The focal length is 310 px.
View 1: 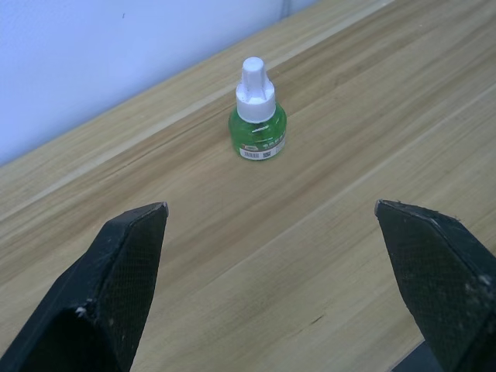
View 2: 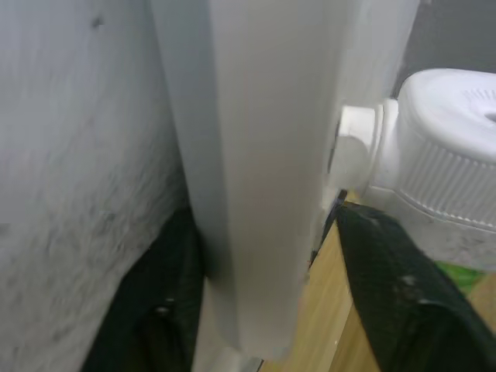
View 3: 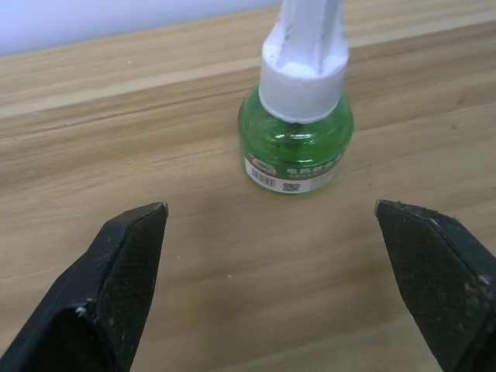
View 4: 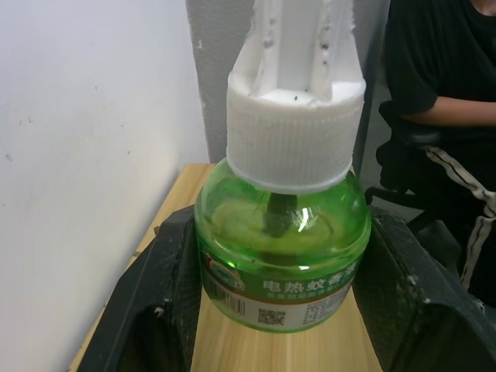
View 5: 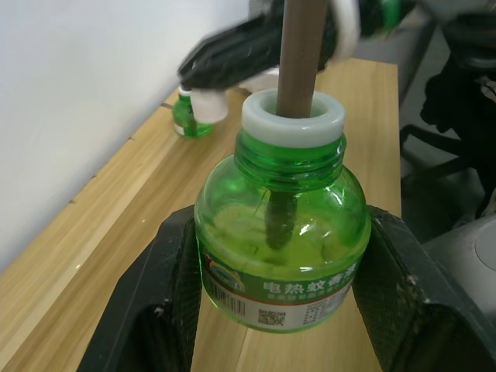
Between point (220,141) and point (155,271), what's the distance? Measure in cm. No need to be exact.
30 centimeters
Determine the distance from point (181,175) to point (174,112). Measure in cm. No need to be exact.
9 centimeters
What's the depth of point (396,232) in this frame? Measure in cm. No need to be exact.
7 centimeters
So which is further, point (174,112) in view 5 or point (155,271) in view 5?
point (174,112) in view 5
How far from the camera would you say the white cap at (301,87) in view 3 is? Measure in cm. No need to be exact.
8 centimeters
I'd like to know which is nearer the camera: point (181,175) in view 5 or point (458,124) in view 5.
point (181,175) in view 5
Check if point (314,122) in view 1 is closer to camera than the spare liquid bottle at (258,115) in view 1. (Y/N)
N
